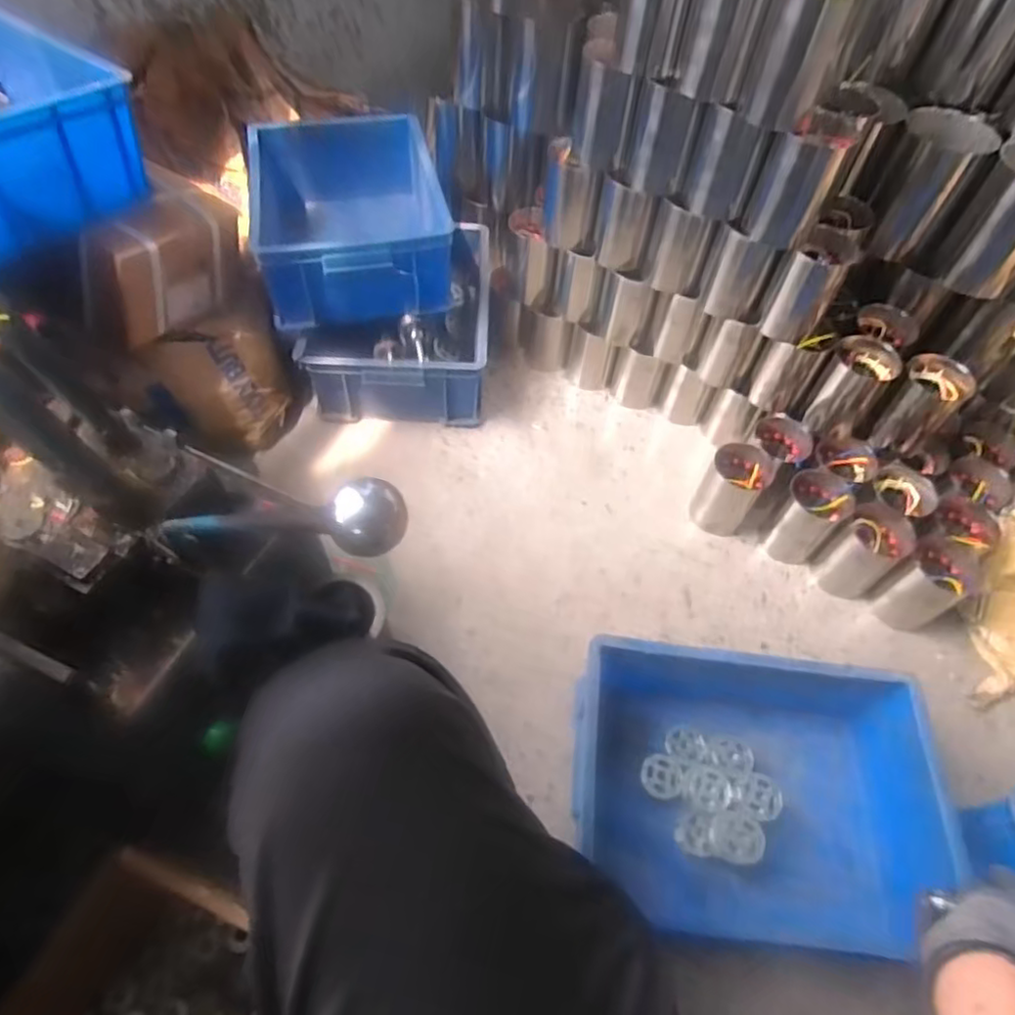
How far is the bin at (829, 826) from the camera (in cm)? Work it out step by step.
Opposite edges: (571, 813), (956, 813)
Actual size ≈ 44.2 cm
Size in the image = 956 - 571 = 385 px
Focal length ≈ 640 px
Depth = focal length × actual size / size in the image = 640 × 44.2 / 385 = 73.5 cm
